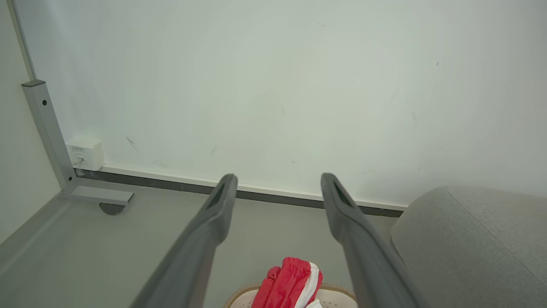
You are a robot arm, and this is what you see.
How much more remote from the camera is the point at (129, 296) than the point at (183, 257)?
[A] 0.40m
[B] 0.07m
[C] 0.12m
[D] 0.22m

A

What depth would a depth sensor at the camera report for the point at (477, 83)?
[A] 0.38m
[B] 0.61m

B

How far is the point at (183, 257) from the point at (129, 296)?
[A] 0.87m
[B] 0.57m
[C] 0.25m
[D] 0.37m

B

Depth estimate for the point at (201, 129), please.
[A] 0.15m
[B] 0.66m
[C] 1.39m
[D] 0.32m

B

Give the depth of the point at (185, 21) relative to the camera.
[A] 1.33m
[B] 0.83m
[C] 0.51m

C

